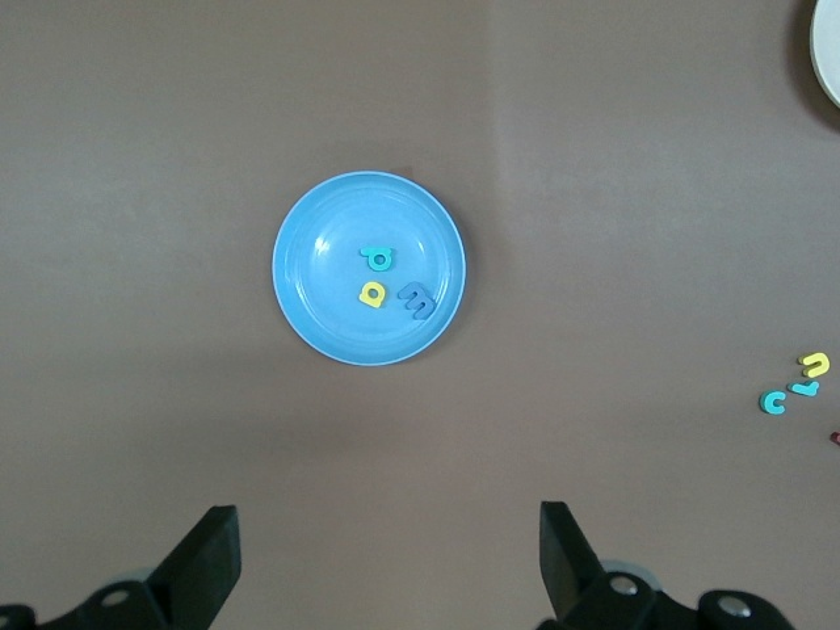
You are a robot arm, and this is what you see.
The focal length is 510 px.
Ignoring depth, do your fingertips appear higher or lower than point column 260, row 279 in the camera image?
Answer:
lower
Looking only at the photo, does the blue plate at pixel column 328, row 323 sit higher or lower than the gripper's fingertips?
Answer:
higher
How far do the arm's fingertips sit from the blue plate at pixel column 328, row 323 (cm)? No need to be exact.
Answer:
39
